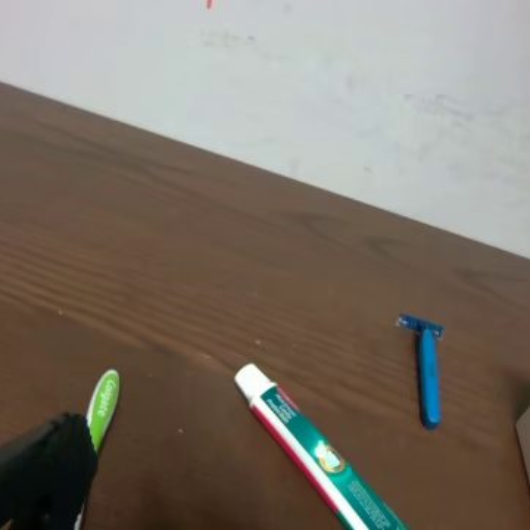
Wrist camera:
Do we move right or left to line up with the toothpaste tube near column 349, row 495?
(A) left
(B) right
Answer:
(B) right
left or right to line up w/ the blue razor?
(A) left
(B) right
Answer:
(B) right
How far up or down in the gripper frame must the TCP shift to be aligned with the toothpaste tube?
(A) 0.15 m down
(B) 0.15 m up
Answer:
(A) 0.15 m down
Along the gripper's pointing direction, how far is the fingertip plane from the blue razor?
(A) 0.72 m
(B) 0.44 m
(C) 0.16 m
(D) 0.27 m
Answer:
(D) 0.27 m
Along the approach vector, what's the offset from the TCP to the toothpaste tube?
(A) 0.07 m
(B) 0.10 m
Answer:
(B) 0.10 m
